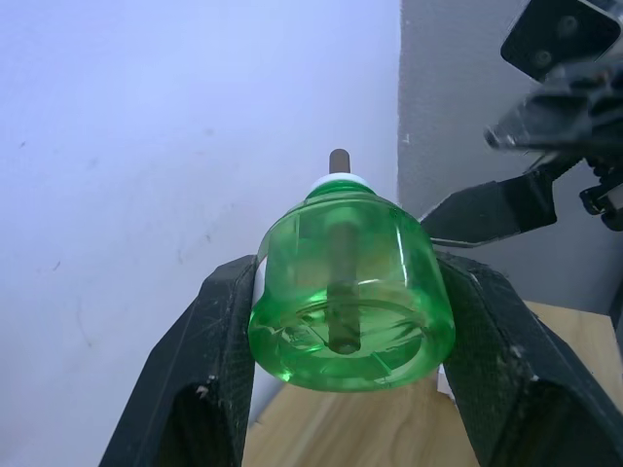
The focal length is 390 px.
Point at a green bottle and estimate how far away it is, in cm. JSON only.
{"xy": [351, 315], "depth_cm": 7.3}
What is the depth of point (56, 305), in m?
0.24
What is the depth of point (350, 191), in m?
0.09
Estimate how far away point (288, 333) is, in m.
0.08
